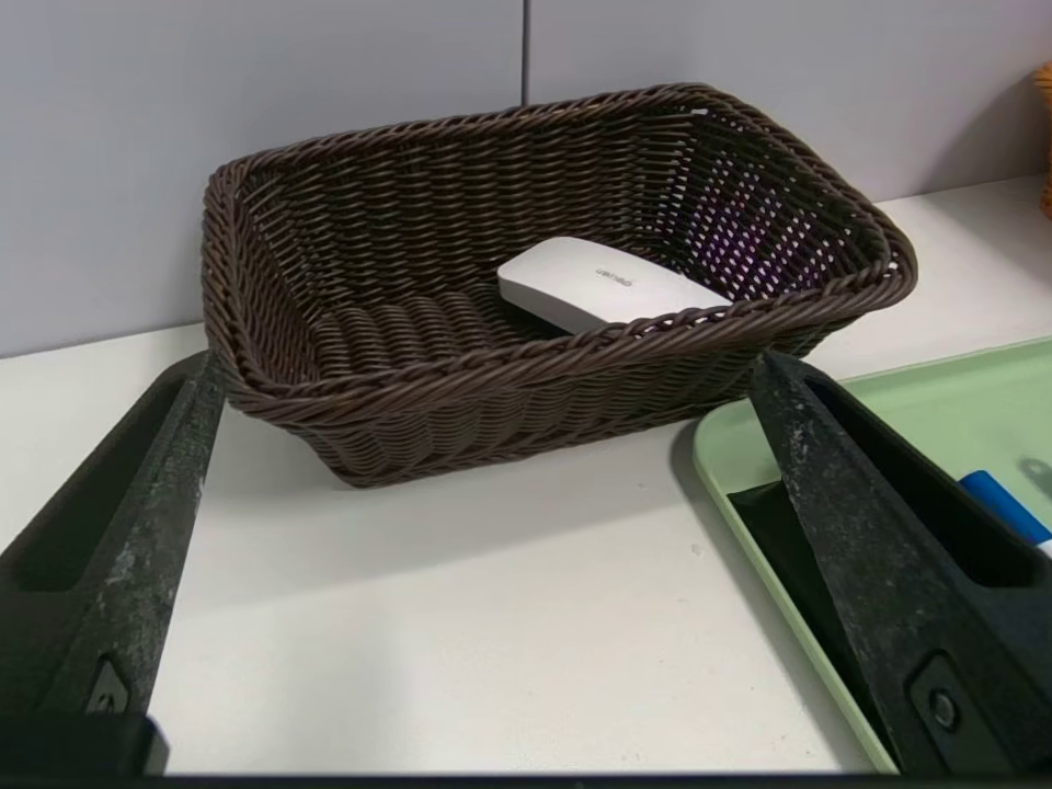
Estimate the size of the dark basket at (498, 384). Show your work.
Actual size ≈ 29.4 cm
Edge pixels: (209, 340), (873, 206)
Size in pixels = √((873 − 209)² + (340 − 206)²) = 677 px
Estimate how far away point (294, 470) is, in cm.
36.4
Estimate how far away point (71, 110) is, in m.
0.35
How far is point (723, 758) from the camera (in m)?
0.25
